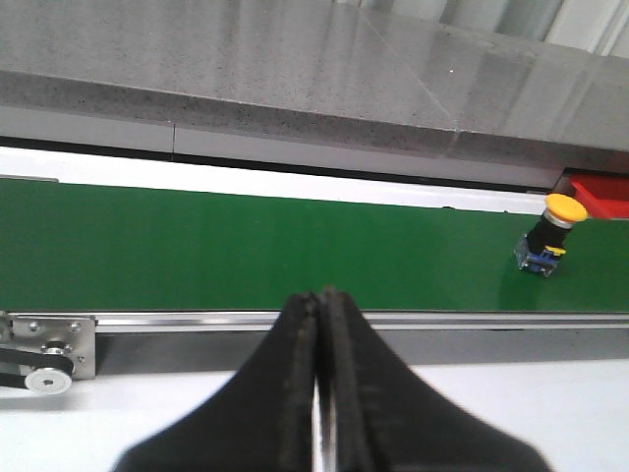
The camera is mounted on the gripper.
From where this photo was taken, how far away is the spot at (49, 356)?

12.6 inches

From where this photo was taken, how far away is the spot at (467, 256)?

18.4 inches

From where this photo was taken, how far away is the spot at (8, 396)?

13.4 inches

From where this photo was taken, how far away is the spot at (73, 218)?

15.7 inches

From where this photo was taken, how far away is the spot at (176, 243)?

15.8 inches

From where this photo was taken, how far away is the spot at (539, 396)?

17.3 inches

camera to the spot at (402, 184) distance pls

27.3 inches

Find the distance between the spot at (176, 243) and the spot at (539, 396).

13.8 inches

